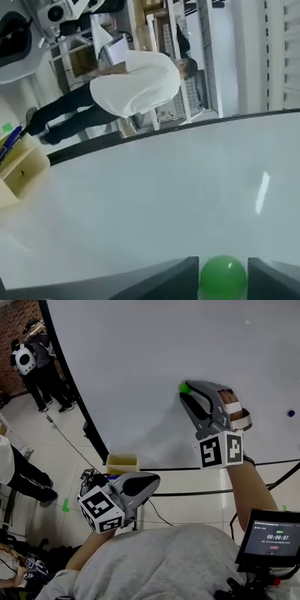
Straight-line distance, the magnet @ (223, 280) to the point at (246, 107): two hundred ninety-one centimetres.
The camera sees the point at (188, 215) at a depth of fourteen centimetres.
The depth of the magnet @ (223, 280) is seven centimetres.
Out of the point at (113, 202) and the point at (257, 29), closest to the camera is the point at (113, 202).
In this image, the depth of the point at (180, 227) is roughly fourteen centimetres.
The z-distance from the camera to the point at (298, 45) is one hundred forty-two centimetres.
